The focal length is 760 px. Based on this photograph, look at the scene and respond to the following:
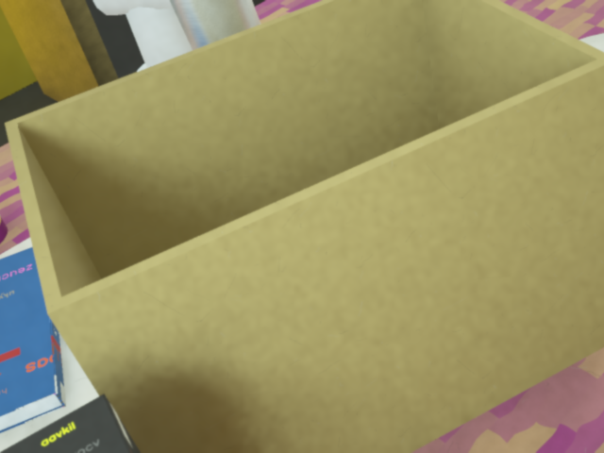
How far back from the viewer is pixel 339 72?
0.549 metres

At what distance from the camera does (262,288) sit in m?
0.369

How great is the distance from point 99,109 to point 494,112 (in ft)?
0.841

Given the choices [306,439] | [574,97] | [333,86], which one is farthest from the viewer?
[333,86]

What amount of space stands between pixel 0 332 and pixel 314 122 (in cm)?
32.2

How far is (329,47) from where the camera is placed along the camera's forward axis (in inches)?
21.09

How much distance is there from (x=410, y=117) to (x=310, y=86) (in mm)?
93

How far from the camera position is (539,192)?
41.0 cm

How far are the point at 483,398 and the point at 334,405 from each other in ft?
0.374

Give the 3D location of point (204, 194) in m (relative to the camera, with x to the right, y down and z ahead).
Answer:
(-0.071, -0.023, 0.558)

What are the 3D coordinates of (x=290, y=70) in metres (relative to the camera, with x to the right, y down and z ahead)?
(-0.008, -0.109, 0.533)

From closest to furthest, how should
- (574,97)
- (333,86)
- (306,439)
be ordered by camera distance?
(574,97) → (306,439) → (333,86)

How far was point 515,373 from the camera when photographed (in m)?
0.490

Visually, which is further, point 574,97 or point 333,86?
point 333,86

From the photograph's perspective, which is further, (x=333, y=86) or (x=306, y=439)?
(x=333, y=86)

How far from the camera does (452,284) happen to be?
0.421 metres

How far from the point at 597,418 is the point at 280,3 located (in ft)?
2.637

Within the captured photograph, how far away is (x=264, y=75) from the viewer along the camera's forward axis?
52.8 cm

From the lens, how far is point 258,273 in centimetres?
36.3

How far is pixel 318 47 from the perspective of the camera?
532 millimetres

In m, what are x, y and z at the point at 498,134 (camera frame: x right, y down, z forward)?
(0.098, -0.046, 0.377)

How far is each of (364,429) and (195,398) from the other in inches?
4.70
